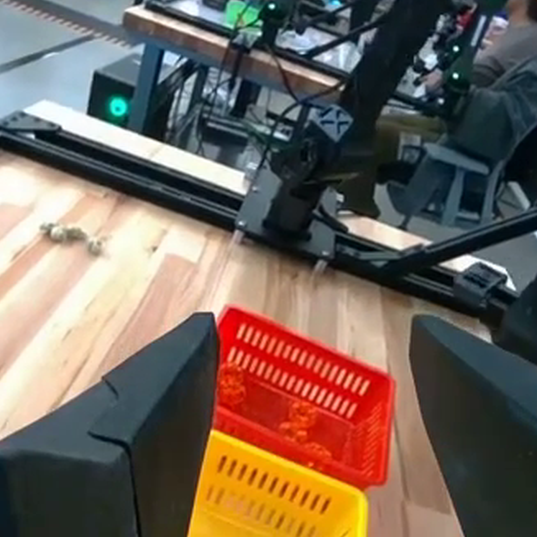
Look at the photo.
Query: What does the arm have to do, in the gripper's frame, to bring its fingertips to the yellow basket seen at column 266, row 500?
Result: 1.5 centimeters to the left, 21.5 centimeters down, 17.1 centimeters forward
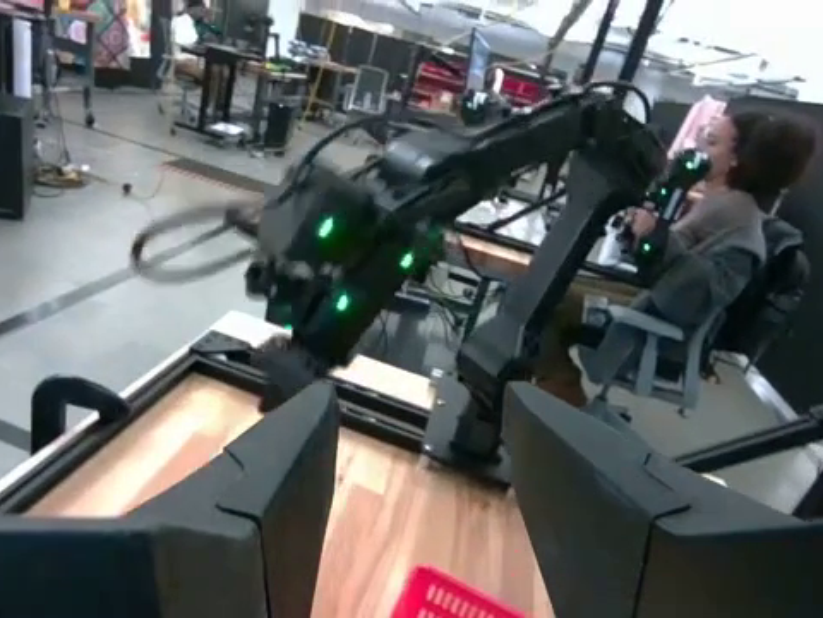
Query: What does the arm have to do, in the gripper's frame, to bring its fingertips to the pink basket seen at column 432, row 593?
Result: 3.4 centimeters to the right, 30.9 centimeters down, 24.6 centimeters forward
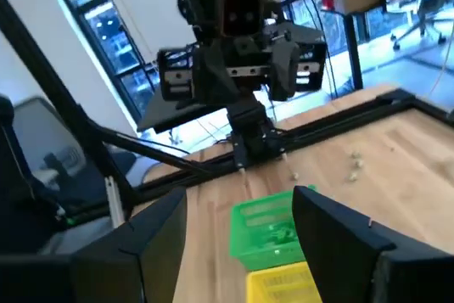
Query: What does the arm have to do, in the gripper's frame, to bring its fingertips to the green basket seen at column 260, row 234?
Result: 6.4 centimeters to the right, 25.6 centimeters down, 30.9 centimeters forward
